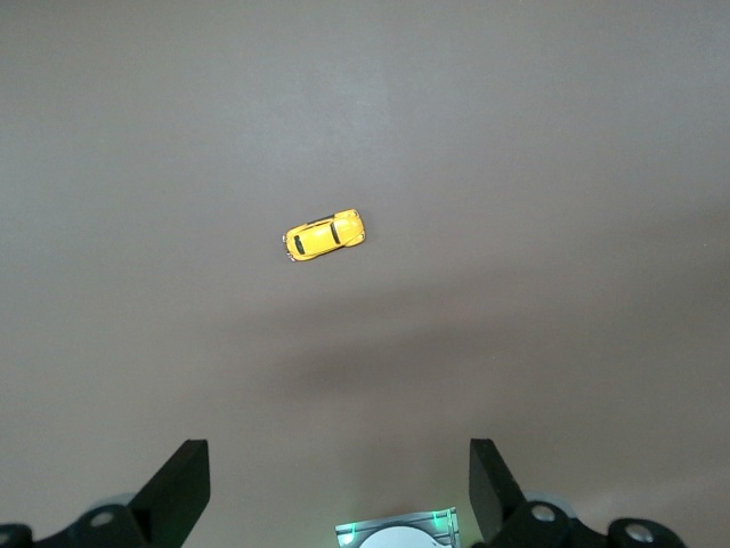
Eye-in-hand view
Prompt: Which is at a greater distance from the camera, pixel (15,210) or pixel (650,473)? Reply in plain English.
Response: Probably pixel (650,473).

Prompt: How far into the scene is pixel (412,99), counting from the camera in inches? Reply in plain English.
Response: I'd estimate 22.7 inches.

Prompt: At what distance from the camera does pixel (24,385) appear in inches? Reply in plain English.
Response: Estimated at 25.3 inches.

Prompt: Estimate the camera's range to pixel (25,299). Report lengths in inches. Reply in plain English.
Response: I'd estimate 24.3 inches.

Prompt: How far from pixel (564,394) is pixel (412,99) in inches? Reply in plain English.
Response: It comes to 19.0 inches.

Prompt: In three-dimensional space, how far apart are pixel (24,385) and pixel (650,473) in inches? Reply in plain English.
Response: Approximately 38.1 inches.

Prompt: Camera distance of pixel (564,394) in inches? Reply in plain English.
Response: The depth is 26.3 inches.

